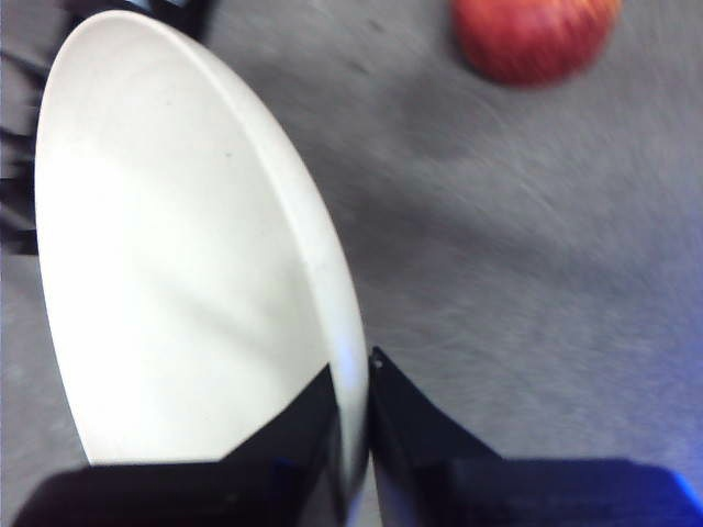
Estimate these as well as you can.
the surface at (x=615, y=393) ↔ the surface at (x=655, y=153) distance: 0.112 metres.
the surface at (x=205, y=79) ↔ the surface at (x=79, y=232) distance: 0.139 metres.
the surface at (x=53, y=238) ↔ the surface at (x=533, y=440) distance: 0.244 metres.
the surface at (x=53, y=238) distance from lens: 0.228 metres.
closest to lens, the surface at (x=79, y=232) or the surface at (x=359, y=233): The surface at (x=79, y=232).
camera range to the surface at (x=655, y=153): 0.229 metres.
